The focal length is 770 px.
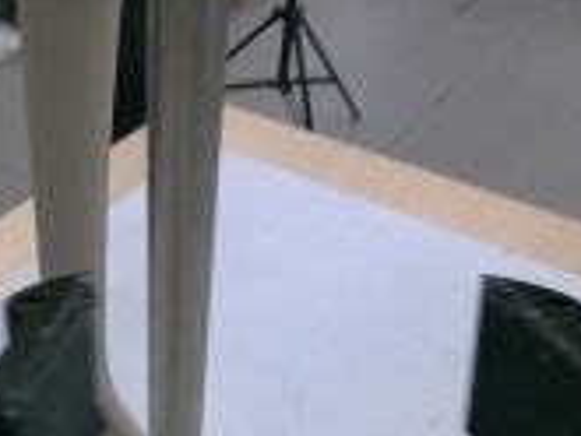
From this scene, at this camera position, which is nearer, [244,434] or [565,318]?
[565,318]

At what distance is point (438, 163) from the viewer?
1982 millimetres

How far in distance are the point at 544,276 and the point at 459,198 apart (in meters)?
0.116

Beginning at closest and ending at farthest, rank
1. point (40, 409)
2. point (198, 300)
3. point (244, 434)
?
point (40, 409)
point (198, 300)
point (244, 434)

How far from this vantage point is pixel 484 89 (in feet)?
7.821

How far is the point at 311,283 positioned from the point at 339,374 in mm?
81

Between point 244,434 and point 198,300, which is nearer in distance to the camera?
point 198,300

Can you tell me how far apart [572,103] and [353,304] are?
2071 millimetres

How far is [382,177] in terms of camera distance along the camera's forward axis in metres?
0.645

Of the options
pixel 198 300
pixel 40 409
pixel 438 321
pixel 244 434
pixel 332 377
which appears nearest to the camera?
pixel 40 409

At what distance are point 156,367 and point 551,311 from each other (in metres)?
0.158

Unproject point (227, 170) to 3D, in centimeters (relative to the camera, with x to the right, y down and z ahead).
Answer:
(-5.1, -3.6, 59.8)

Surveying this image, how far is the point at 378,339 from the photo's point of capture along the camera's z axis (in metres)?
0.458

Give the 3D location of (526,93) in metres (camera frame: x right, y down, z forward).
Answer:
(0.689, -0.363, 2.398)

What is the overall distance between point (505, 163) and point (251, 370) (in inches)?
67.14

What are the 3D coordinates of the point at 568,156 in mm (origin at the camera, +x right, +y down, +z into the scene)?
(713, -153, 2092)

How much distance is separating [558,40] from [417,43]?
0.524m

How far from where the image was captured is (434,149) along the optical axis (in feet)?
6.697

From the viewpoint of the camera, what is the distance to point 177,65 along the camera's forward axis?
0.177 m

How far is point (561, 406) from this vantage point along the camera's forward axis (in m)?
0.086

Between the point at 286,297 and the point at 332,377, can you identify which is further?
the point at 286,297

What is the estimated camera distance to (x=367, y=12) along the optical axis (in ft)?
9.293

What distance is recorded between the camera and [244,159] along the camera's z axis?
614 mm
